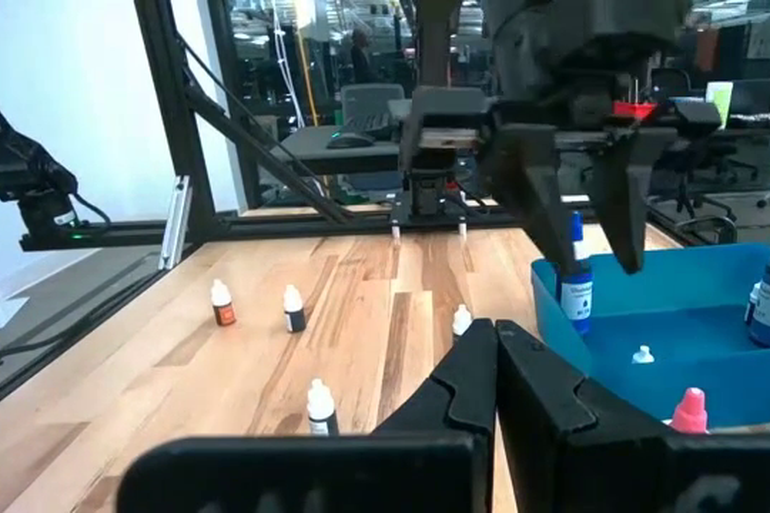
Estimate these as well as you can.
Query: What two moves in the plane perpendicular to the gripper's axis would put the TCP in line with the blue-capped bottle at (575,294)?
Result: right: 109 mm; down: 129 mm
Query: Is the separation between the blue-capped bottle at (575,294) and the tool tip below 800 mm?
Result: yes
